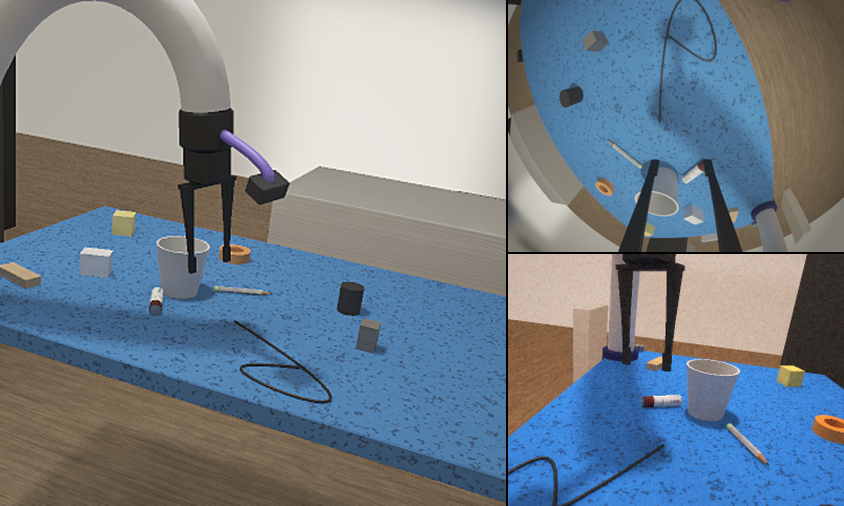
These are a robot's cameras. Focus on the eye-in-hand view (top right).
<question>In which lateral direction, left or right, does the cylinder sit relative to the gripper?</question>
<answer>left</answer>
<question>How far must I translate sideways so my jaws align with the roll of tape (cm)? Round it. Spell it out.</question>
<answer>left twenty centimetres</answer>
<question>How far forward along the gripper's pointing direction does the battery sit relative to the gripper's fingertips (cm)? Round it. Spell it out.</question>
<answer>seven centimetres</answer>
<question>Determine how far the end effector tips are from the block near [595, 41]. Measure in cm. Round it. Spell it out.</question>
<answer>twenty-three centimetres</answer>
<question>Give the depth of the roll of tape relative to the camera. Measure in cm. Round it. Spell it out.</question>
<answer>thirty-two centimetres</answer>
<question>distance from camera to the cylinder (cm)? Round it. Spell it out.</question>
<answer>twenty-one centimetres</answer>
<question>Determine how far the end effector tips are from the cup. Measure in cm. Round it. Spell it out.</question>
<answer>nine centimetres</answer>
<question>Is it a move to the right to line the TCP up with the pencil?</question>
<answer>no</answer>
